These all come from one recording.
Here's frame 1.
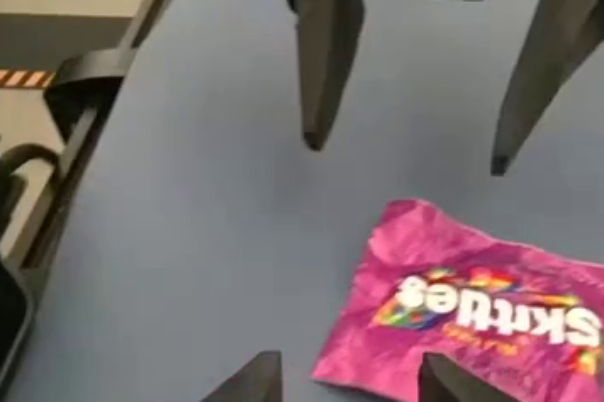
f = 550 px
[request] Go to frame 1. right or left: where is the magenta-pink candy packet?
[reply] right
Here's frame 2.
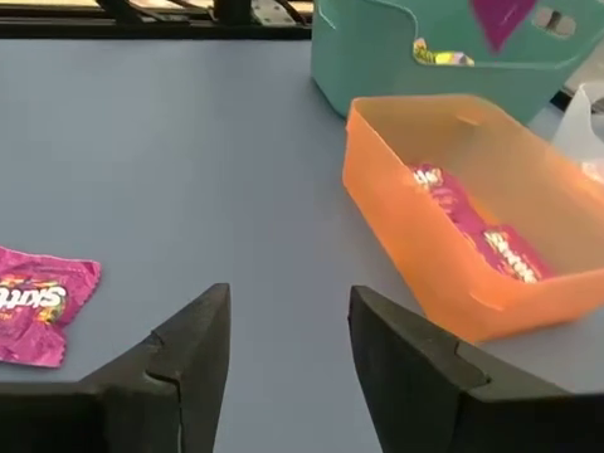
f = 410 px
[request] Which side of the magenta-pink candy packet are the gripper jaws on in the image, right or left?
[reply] right
